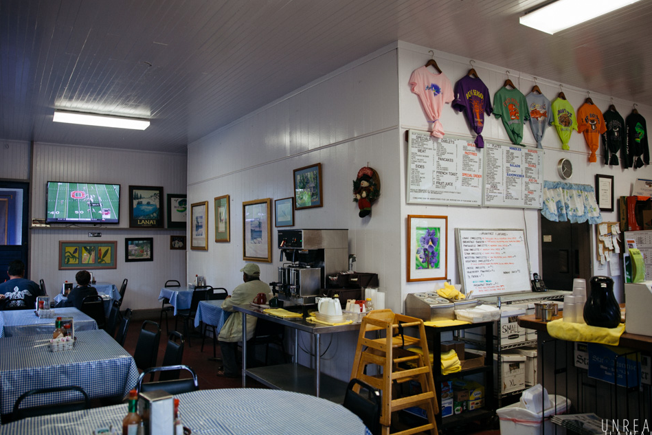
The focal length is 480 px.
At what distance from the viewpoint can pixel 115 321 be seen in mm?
5326

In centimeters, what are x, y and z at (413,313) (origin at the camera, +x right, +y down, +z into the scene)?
(79, 86, 429)

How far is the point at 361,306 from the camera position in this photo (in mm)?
4295

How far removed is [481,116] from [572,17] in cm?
129

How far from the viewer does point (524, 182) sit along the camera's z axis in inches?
210

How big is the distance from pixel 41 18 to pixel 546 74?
5.12 meters

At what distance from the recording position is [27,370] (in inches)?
118

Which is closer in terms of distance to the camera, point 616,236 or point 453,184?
point 453,184

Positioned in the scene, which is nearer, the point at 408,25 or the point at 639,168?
the point at 408,25

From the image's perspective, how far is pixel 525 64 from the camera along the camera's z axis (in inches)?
202

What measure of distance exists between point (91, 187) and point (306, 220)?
18.5ft

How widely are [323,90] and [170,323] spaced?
600 cm

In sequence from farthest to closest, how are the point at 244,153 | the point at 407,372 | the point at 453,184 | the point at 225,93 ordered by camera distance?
the point at 244,153 > the point at 225,93 > the point at 453,184 > the point at 407,372

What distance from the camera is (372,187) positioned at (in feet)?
15.2

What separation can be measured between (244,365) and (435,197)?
2679mm

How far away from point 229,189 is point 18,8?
13.7 feet

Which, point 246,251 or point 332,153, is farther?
point 246,251

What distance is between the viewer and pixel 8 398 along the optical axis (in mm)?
2925

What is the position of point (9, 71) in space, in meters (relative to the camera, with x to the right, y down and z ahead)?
(-3.42, -1.58, 5.18)

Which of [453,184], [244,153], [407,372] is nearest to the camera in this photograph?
[407,372]

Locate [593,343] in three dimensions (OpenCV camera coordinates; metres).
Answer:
(1.70, 0.80, 3.03)

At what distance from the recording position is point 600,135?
6140mm

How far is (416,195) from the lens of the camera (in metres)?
4.50
